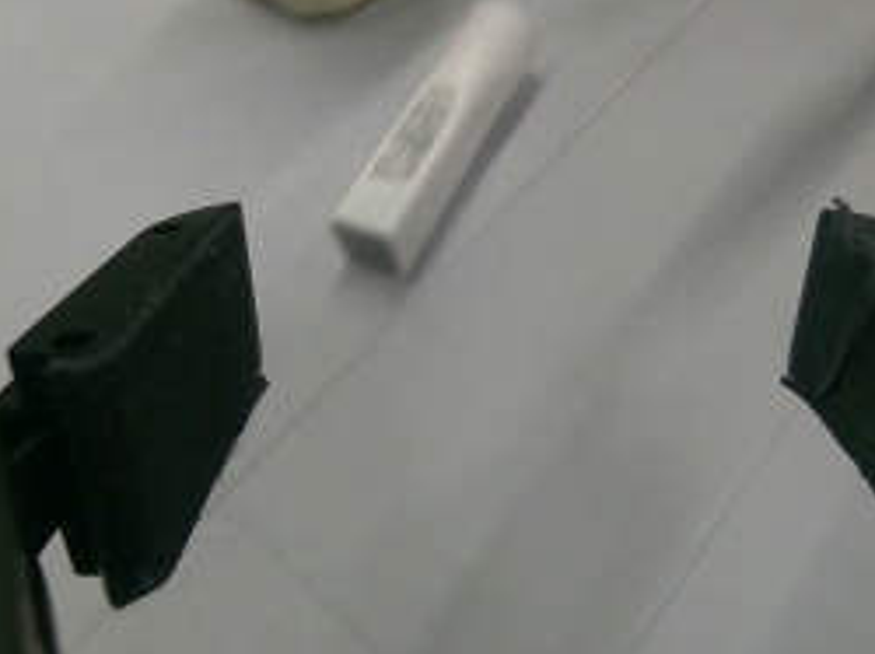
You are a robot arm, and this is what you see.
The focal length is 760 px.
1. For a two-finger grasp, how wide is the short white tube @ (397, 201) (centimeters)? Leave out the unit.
2.2
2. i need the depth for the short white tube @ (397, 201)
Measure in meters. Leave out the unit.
0.193
